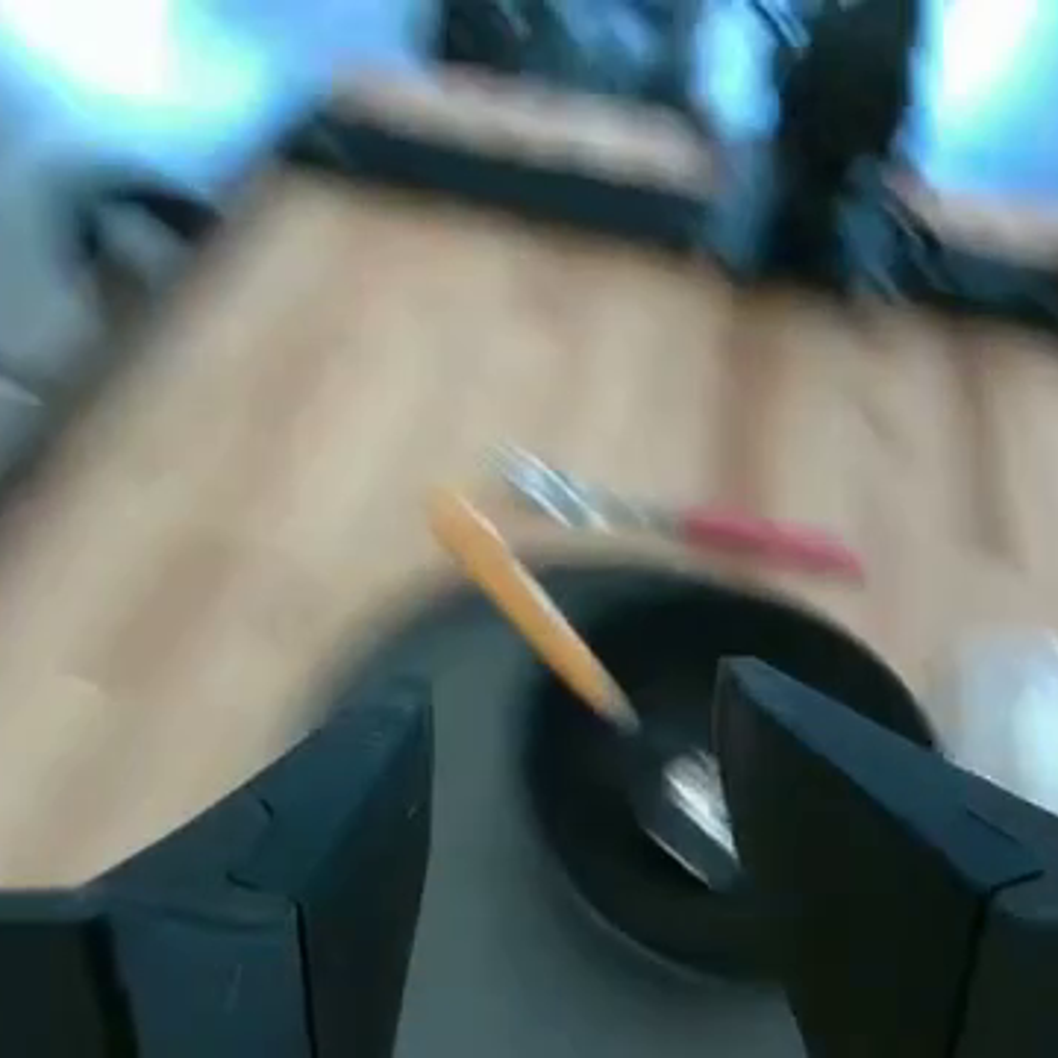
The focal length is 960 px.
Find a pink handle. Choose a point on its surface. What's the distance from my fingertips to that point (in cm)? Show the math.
Where the fingertips would meet: at (571, 706), depth ≈ 11.0 cm
Pink handle: at (724, 530), depth ≈ 48.4 cm
Ahead = object depth - fingertip depth = 48.4 - 11.0 = 37.4 cm
Right of the fingertips ≈ 11.3 cm
Down from the fingertips ≈ -2.4 cm
Total distance = √(ahead² + right² + down²) = √(37.4² + 11.3² + (-2.4)²) = 39.1 cm
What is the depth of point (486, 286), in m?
0.610
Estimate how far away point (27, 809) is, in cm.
36.1
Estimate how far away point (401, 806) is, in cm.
8.4
